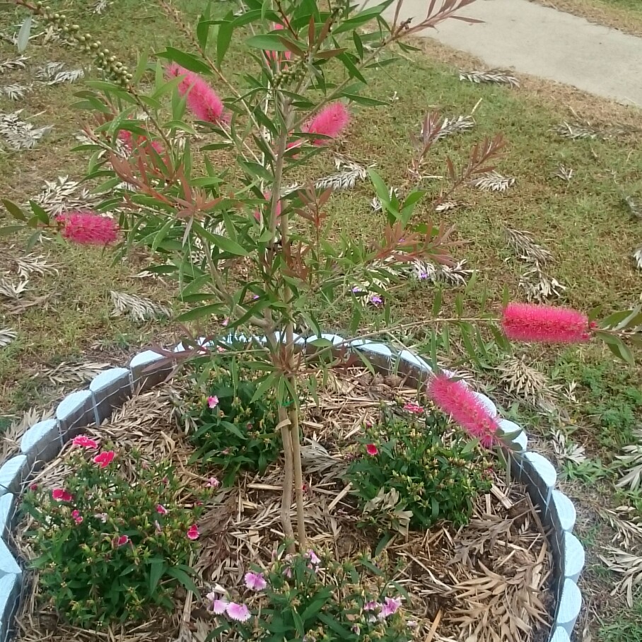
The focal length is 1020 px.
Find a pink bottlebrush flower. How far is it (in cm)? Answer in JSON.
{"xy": [545, 324], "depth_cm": 113.7}
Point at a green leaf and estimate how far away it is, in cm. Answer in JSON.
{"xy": [185, 60], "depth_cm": 108.8}
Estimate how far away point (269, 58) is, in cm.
112.7
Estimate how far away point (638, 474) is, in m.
1.866
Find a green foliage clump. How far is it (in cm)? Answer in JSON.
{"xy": [112, 538], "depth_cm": 142.3}
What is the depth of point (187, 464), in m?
1.709
